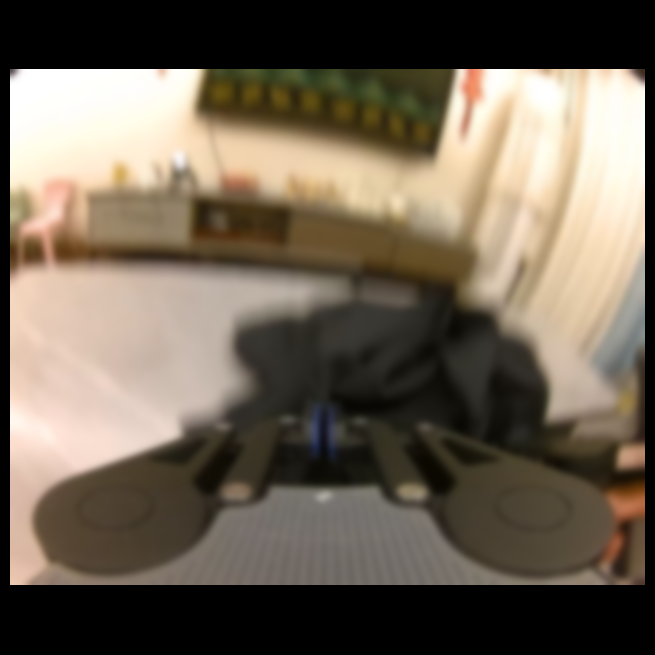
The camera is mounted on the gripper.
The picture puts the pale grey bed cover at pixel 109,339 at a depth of 1.0 ft.
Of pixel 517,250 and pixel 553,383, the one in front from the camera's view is pixel 553,383.
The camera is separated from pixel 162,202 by 4.0 ft.
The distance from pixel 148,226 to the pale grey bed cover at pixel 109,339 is 4.2 ft.
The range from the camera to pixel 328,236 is 4.9 ft.
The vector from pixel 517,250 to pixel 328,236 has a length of 4.3 ft.
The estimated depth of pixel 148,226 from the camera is 4.1 ft.
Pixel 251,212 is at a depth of 5.1 ft.
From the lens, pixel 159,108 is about 3.8 ft away.
